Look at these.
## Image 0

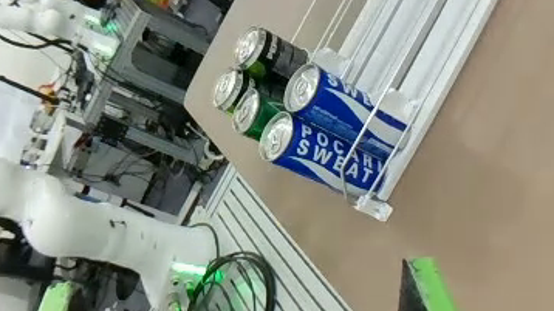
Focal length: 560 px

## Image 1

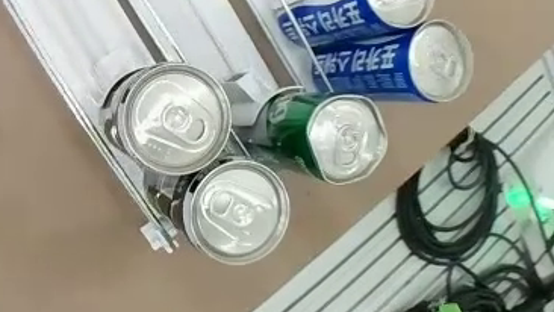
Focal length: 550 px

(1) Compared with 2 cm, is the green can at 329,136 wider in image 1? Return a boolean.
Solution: true
